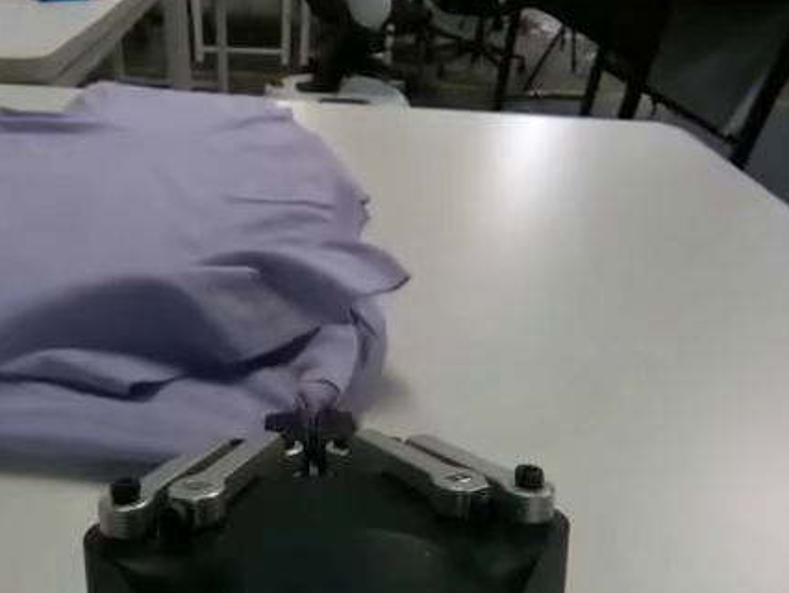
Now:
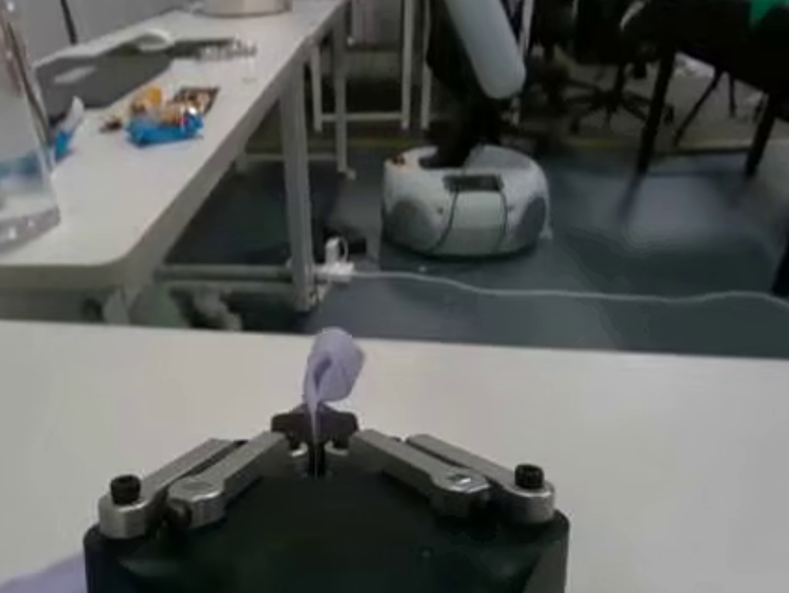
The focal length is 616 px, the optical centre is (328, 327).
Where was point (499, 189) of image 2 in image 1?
[365, 104]
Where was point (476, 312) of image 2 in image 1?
hidden
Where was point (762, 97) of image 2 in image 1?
[595, 54]
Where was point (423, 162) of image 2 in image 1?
[300, 86]
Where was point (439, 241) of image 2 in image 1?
hidden
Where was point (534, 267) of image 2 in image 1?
hidden
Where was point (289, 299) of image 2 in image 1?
hidden
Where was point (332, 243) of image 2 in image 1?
hidden
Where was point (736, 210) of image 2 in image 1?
hidden
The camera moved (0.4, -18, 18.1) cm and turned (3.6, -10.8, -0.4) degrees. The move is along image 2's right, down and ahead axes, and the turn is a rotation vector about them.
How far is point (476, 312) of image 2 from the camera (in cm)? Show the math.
Same point in image 1: hidden, so can't triangulate
Estimated depth ≈ 184.5 cm
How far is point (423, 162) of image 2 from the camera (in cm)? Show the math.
Same point in image 1: (300, 86)
Lens distortion: small
Without the rotation = (300, 86) rotated by (-3.6, 10.8, 0.4) degrees = (418, 128)
Shift in y = 128 - 162 = -34 px
Pixels from centre = 128 - 327 = -199 px
Depth = (focal length · move down - pixels from centre · move ahead) / shift = (616 · (-18) - (-199) · 18.1) / (-34) = (-11088 - (-3601.9)) / (-34) = -7486.1 / (-34) = 220.2 cm
